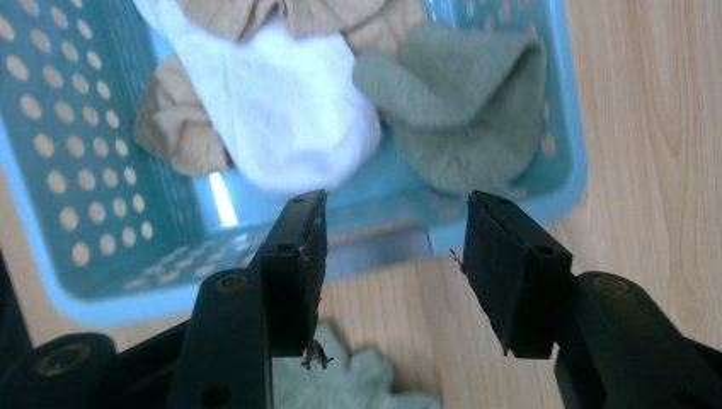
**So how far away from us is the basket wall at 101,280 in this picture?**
About 15.4 cm.

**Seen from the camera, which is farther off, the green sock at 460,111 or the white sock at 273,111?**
The white sock.

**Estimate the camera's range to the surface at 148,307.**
About 14.0 cm.

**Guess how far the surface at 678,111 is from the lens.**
About 22.7 cm.

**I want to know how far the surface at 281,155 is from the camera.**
About 19.1 cm.

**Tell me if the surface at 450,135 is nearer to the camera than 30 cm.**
Yes.

